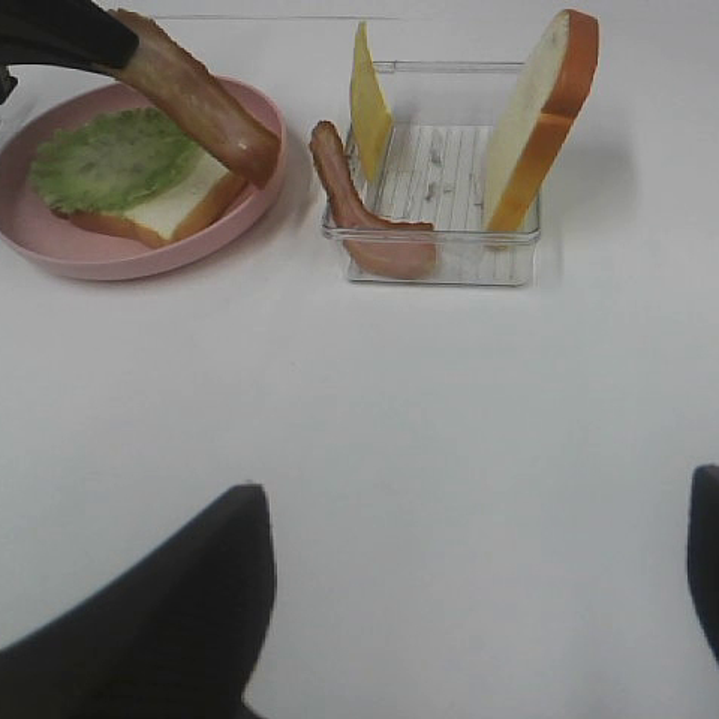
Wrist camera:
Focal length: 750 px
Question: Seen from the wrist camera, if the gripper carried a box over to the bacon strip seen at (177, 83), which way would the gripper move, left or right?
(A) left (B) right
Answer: (A) left

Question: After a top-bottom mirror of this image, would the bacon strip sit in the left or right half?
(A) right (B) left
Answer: (B) left

